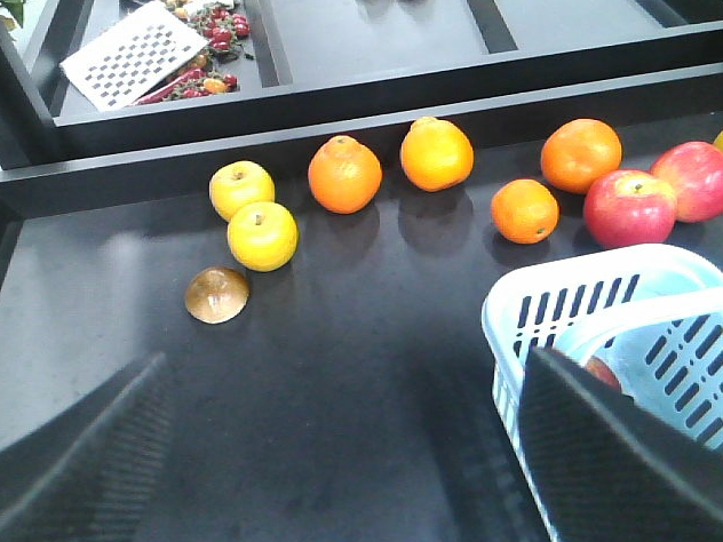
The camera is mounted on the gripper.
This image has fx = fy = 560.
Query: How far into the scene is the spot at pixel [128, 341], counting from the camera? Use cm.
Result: 62.0 centimetres.
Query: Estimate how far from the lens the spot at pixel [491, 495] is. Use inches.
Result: 19.9 inches.
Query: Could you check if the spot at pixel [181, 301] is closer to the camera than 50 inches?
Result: Yes.
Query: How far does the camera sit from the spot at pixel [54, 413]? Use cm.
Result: 55.2 centimetres.
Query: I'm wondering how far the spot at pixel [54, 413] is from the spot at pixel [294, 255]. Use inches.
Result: 11.8 inches.
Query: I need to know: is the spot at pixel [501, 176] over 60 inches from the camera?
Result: No.
